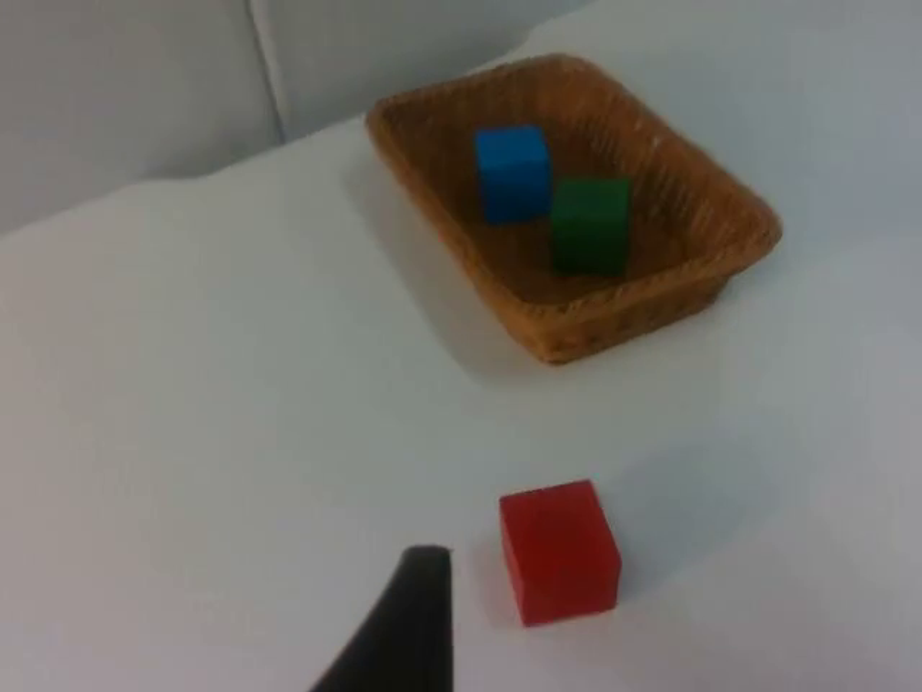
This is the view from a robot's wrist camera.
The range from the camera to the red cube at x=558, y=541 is 42.8 cm.
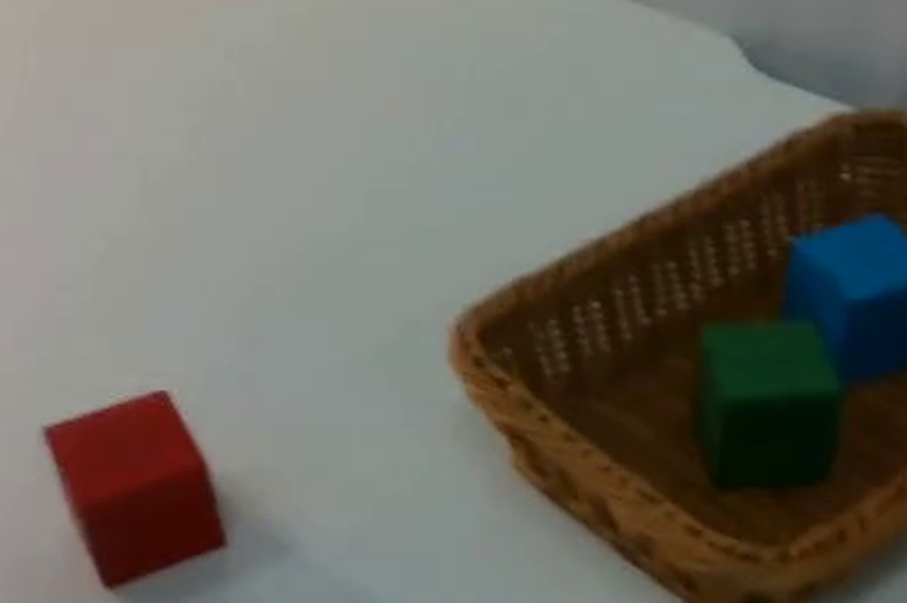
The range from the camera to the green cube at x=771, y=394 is 54.5 cm.
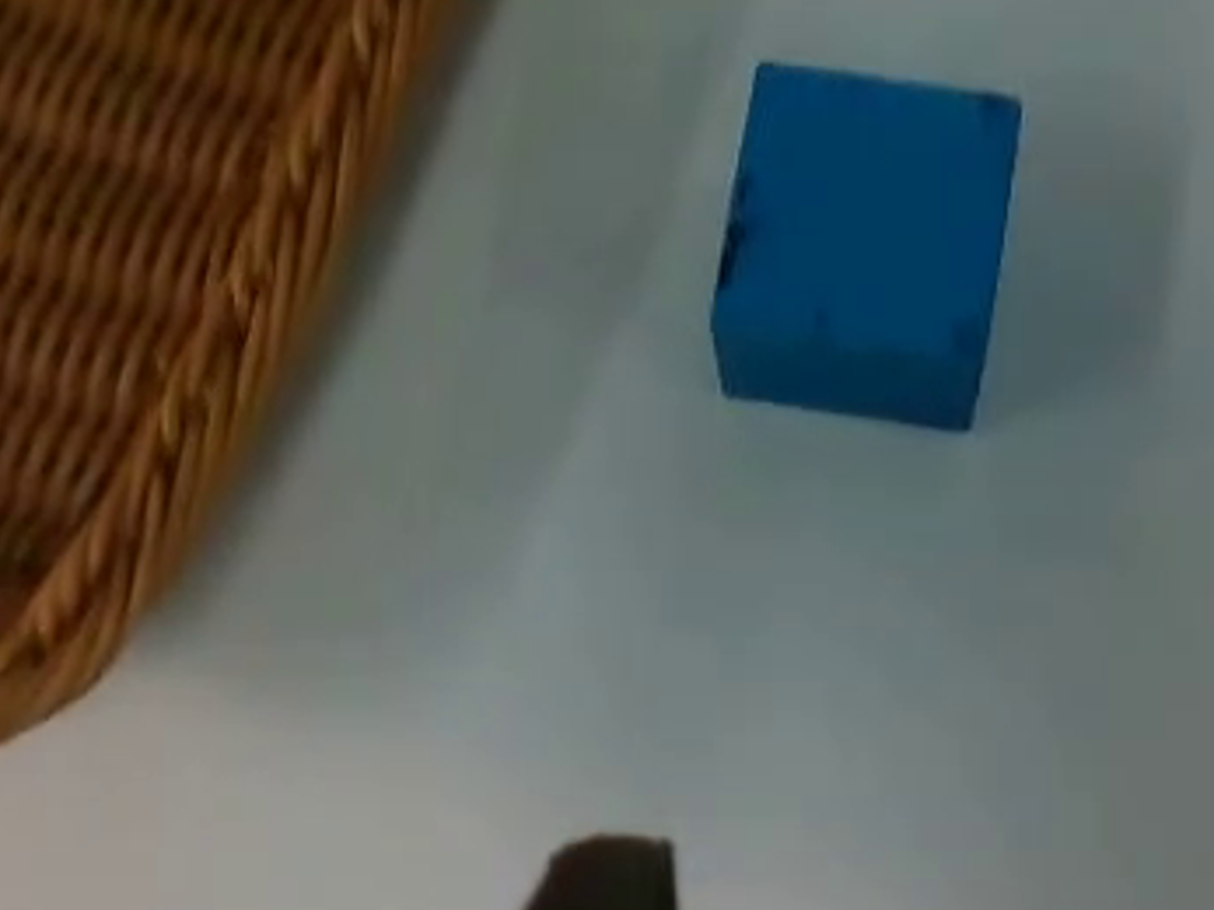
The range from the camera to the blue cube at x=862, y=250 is 37.4 cm.
